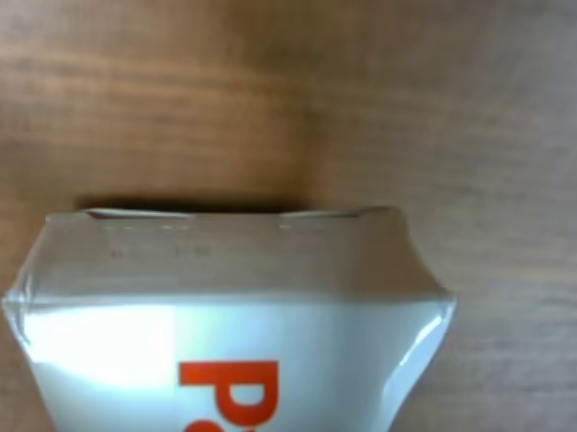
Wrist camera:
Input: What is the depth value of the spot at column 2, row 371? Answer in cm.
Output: It's roughly 9.2 centimeters from the lens.
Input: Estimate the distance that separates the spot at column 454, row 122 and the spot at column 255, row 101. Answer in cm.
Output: approx 3.1 centimeters
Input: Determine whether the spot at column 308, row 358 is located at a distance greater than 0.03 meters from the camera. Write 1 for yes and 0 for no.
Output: 1
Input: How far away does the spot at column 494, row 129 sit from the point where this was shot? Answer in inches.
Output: Close to 3.4 inches.
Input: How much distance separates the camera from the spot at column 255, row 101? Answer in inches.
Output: About 3.1 inches from the camera.
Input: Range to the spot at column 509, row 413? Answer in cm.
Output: Estimated at 11.9 centimeters.
